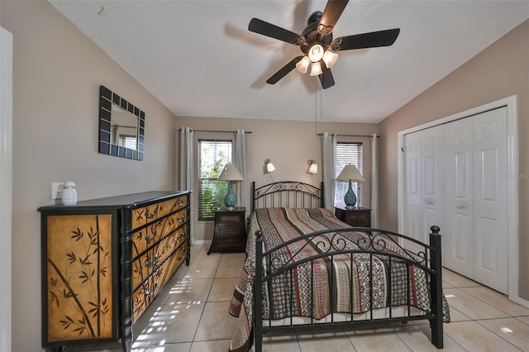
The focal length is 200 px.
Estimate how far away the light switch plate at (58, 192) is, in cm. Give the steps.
Endpoints: (57, 182), (57, 199)
Actual size ~ 12.5 cm
Size in pixels = 199 - 182 = 17 px
Depth = focal length * actual size / size in pixels = 200 * 12.5 / 17 = 147.1 cm
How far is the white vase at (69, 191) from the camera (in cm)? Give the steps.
Endpoints: (69, 181), (69, 205)
Actual size ~ 17.4 cm
Size in pixels = 205 - 181 = 24 px
Depth = focal length * actual size / size in pixels = 200 * 17.4 / 24 = 145.0 cm
